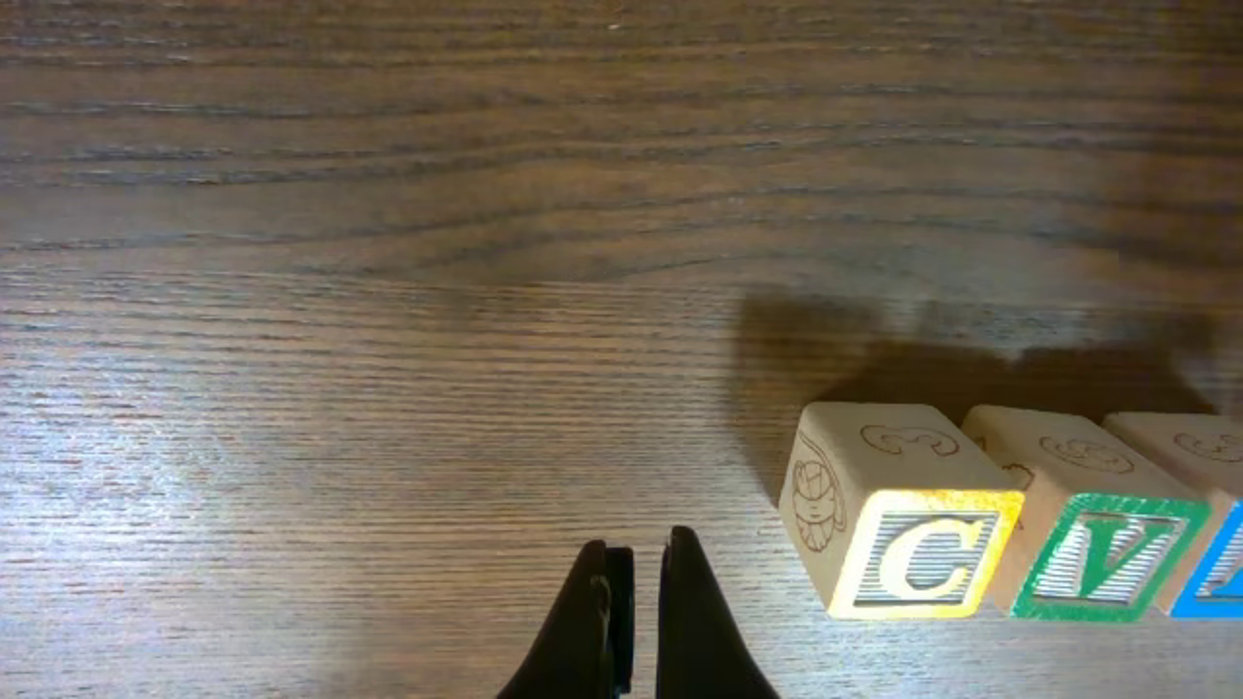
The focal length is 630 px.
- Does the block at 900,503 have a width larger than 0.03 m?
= yes
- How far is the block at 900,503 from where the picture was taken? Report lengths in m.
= 0.108
